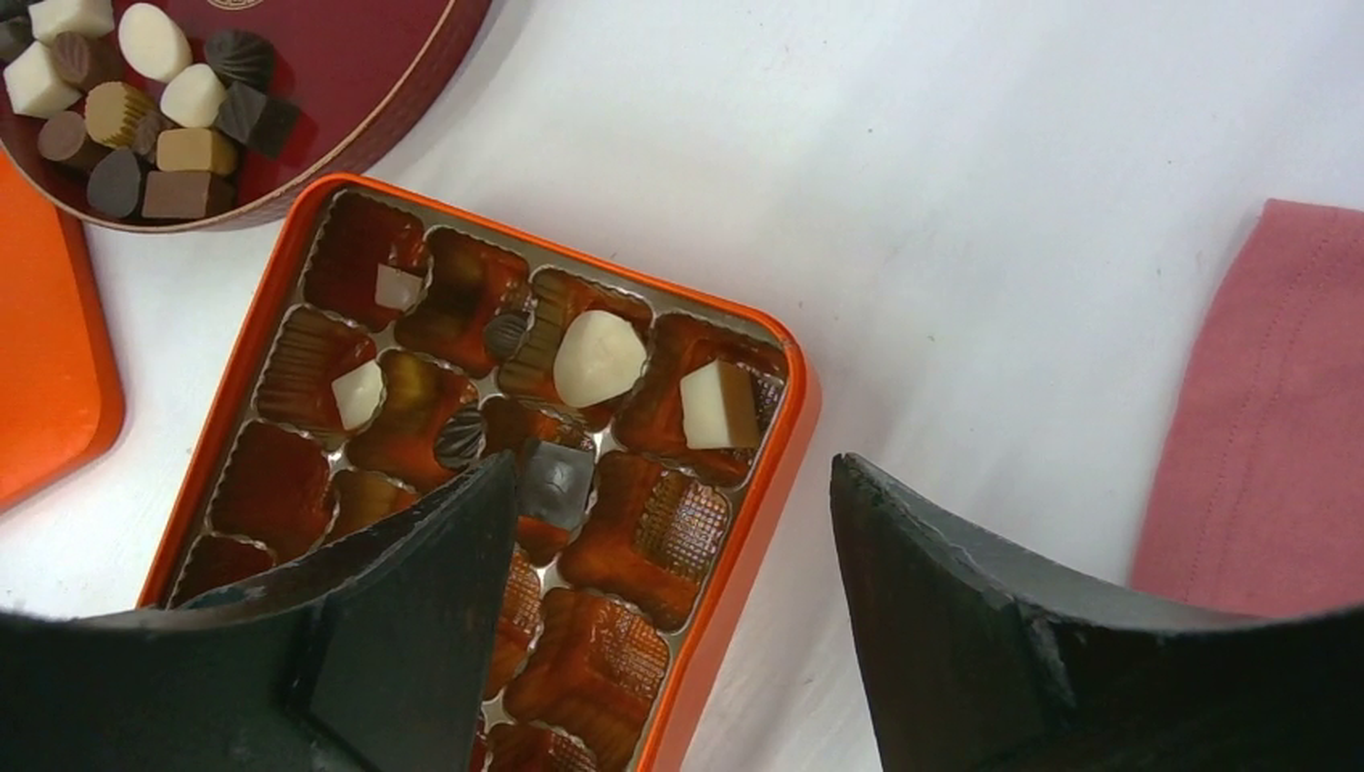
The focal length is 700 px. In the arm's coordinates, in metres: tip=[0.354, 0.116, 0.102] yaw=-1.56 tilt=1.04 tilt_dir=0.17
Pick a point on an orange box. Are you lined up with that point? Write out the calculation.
Orange box: pixel (694, 502)
Spot straight below the gripper: (730, 471)
Error right in the picture ≈ -0.014 m
Error up in the picture ≈ -0.009 m
Picture right, in the arm's axes = (cos(yaw), sin(yaw)) = (cos(-1.56), sin(-1.56)) = (0.011, -1.000)
Picture up, in the arm's axes = (-sin(yaw), cos(yaw)) = (1.000, 0.011)
Move = error right × picture right + error up × picture up = -0.014 × (0.011, -1.000) + (-0.009) × (1.000, 0.011) = (-0.009, 0.014) m
Target = tip + move = (0.354, 0.116) + (-0.009, 0.014) = (0.345, 0.130) m
Distance to move = √((-0.009)² + 0.014²) = 0.017 m
Lined up (within 0.02 m)? 0.017 < 0.02, so yes
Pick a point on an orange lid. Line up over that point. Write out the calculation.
Orange lid: pixel (58, 373)
Spot straight below the gripper: (730, 471)
Error right in the picture ≈ -0.329 m
Error up in the picture ≈ 0.049 m
Picture right, in the arm's axes = (cos(yaw), sin(yaw)) = (cos(-1.56), sin(-1.56)) = (0.011, -1.000)
Picture up, in the arm's axes = (-sin(yaw), cos(yaw)) = (1.000, 0.011)
Move = error right × picture right + error up × picture up = -0.329 × (0.011, -1.000) + 0.049 × (1.000, 0.011) = (0.045, 0.330) m
Target = tip + move = (0.354, 0.116) + (0.045, 0.330) = (0.399, 0.446) m
Distance to move = √(0.045² + 0.330²) = 0.333 m
Lined up before the move (within 0.02 m)? 0.333 ≥ 0.02, so no
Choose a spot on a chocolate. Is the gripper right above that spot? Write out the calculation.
Chocolate: pixel (258, 119)
Spot straight below the gripper: (730, 471)
Error right in the picture ≈ -0.204 m
Error up in the picture ≈ 0.150 m
Picture right, in the arm's axes = (cos(yaw), sin(yaw)) = (cos(-1.56), sin(-1.56)) = (0.011, -1.000)
Picture up, in the arm's axes = (-sin(yaw), cos(yaw)) = (1.000, 0.011)
Move = error right × picture right + error up × picture up = -0.204 × (0.011, -1.000) + 0.150 × (1.000, 0.011) = (0.148, 0.206) m
Target = tip + move = (0.354, 0.116) + (0.148, 0.206) = (0.502, 0.322) m
Distance to move = √(0.148² + 0.206²) = 0.254 m
Lined up (within 0.02 m)? 0.254 ≥ 0.02, so no
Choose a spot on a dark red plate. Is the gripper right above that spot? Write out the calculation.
Dark red plate: pixel (372, 55)
Spot straight below the gripper: (730, 471)
Error right in the picture ≈ -0.160 m
Error up in the picture ≈ 0.181 m
Picture right, in the arm's axes = (cos(yaw), sin(yaw)) = (cos(-1.56), sin(-1.56)) = (0.011, -1.000)
Picture up, in the arm's axes = (-sin(yaw), cos(yaw)) = (1.000, 0.011)
Move = error right × picture right + error up × picture up = -0.160 × (0.011, -1.000) + 0.181 × (1.000, 0.011) = (0.179, 0.162) m
Target = tip + move = (0.354, 0.116) + (0.179, 0.162) = (0.533, 0.278) m
Distance to move = √(0.179² + 0.162²) = 0.241 m
Lined up (within 0.02 m)? 0.241 ≥ 0.02, so no
